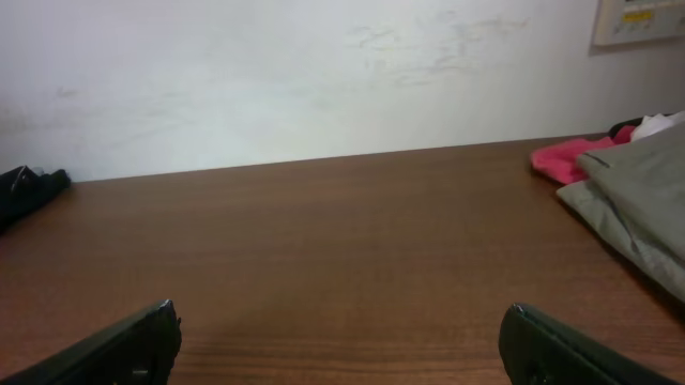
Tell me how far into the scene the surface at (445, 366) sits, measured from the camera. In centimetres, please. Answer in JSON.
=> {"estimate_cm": 26.0}
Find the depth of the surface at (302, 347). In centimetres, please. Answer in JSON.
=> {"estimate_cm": 29.2}
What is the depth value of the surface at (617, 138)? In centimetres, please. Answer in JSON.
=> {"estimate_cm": 51.9}
